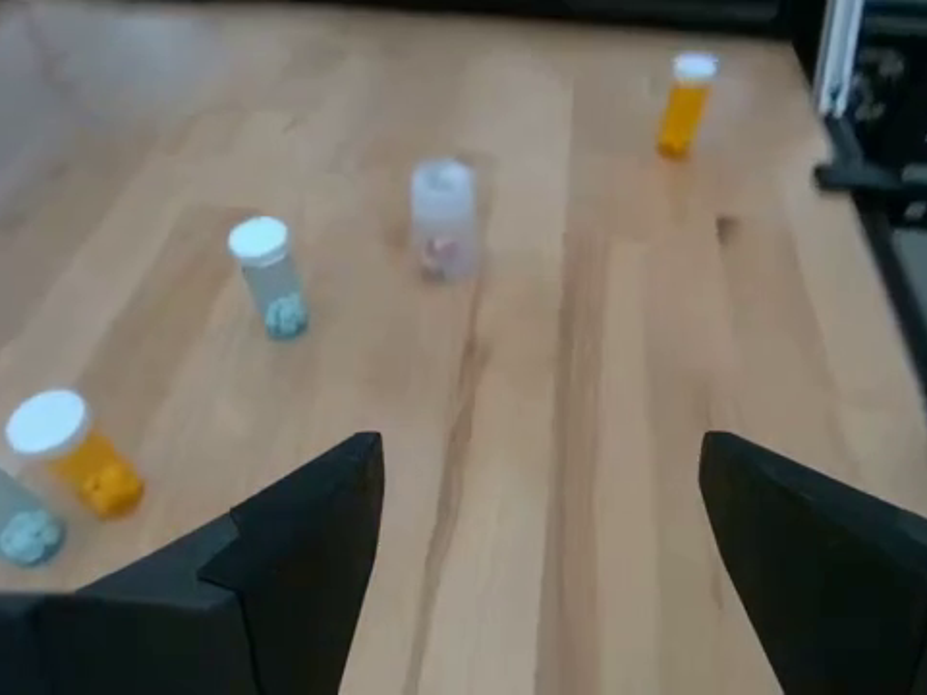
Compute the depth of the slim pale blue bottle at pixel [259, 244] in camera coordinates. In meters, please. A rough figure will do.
Around 0.28 m.
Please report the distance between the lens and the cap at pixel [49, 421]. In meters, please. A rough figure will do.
Around 0.22 m.
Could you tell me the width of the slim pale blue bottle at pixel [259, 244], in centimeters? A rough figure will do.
2 cm
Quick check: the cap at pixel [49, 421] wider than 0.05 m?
No
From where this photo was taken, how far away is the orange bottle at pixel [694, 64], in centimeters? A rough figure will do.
Maybe 39 cm.
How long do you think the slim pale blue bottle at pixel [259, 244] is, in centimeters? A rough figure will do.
Probably 6 cm.
